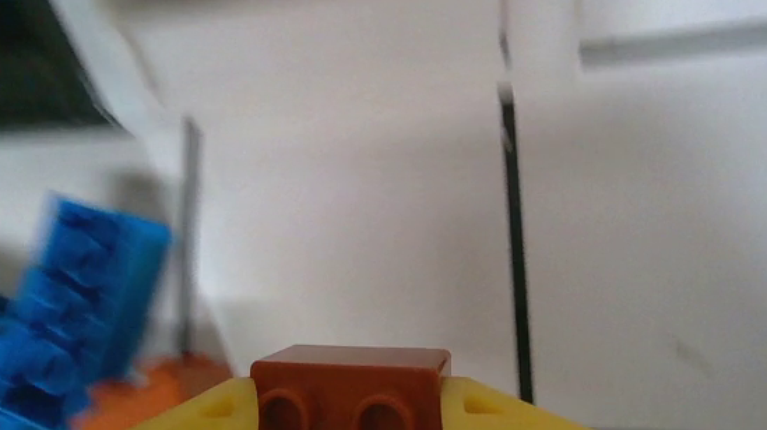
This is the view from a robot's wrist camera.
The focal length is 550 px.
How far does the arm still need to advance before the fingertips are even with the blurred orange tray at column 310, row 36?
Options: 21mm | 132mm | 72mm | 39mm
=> 72mm
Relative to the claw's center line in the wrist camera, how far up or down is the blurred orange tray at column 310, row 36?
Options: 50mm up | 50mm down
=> 50mm up
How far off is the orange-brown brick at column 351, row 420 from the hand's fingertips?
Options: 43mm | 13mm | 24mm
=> 13mm
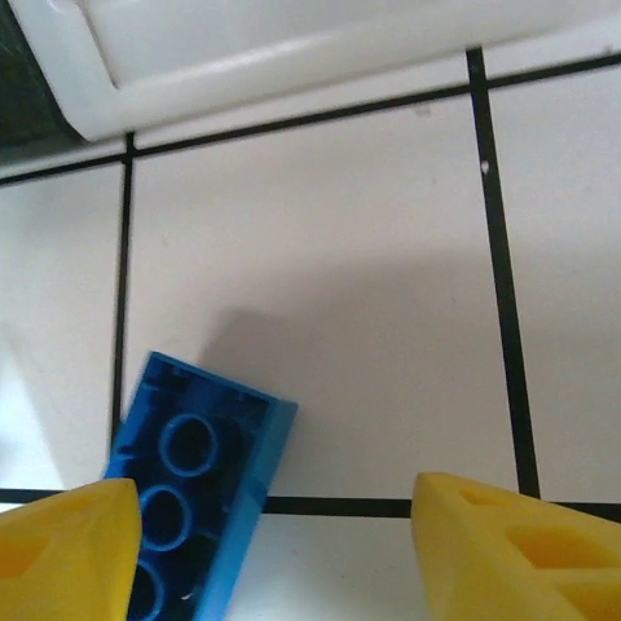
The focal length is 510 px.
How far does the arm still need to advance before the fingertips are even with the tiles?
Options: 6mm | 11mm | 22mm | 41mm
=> 41mm
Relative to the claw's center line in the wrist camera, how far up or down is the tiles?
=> 15mm up
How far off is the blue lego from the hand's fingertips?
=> 22mm
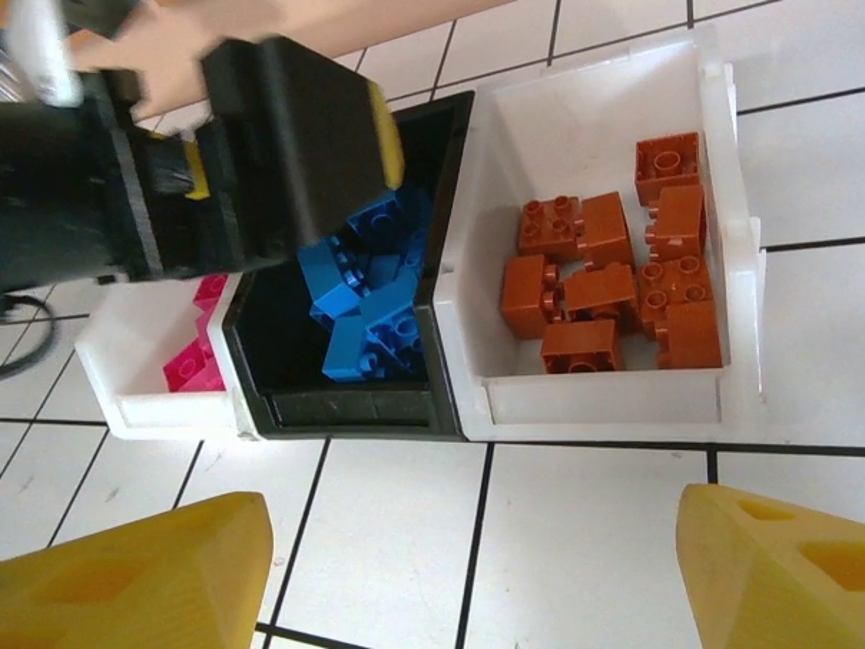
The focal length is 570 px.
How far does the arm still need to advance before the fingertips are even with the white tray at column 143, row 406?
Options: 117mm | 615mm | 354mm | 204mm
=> 204mm
